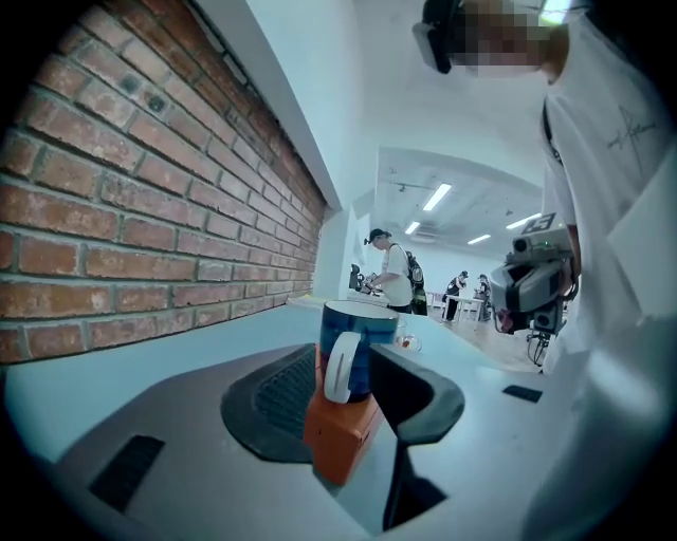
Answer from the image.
Prompt: How much deeper does pixel [385, 207] sit in the image than pixel [464, 153]?
A: 313.5 cm B: 144.3 cm
Response: A

Prompt: what depth is the mug at pixel [364, 323] at
A: 11.7 cm B: 5.9 cm C: 23.3 cm
Response: A

Prompt: Report the depth value at pixel [229, 342].
A: 52.0 cm B: 29.5 cm
Response: B

